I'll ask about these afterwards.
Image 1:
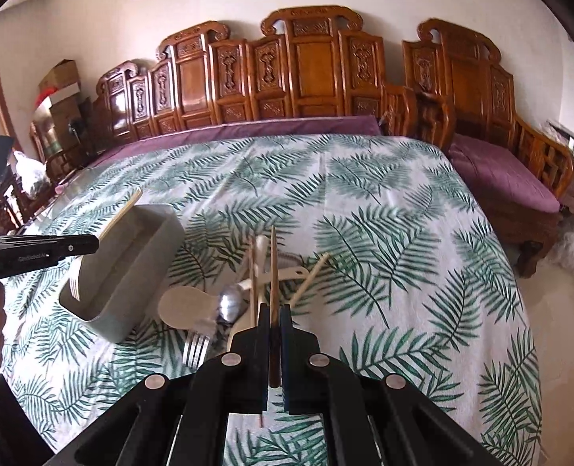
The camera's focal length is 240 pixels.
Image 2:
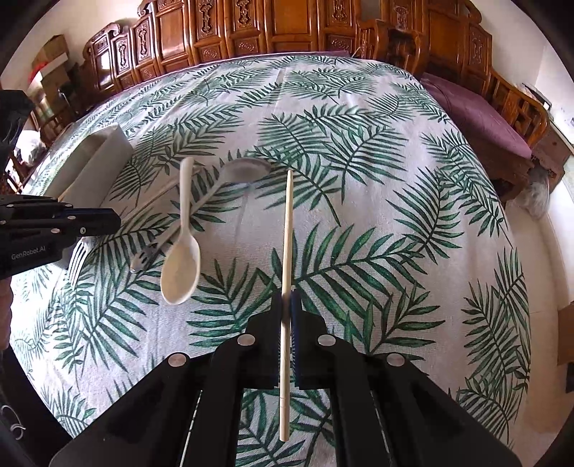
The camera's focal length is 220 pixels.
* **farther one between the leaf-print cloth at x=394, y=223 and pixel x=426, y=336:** The leaf-print cloth at x=394, y=223
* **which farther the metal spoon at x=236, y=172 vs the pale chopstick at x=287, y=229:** The metal spoon
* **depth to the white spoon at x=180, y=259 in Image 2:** 14.9 cm
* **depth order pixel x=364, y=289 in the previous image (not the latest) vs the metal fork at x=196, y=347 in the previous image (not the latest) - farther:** Pixel x=364, y=289 in the previous image (not the latest)
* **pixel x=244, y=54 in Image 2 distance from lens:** 84.6 cm
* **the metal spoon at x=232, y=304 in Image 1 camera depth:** 23.9 cm
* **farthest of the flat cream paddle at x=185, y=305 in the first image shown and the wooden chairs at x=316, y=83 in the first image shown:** The wooden chairs
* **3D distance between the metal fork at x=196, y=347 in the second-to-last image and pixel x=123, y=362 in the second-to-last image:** 10.1 cm
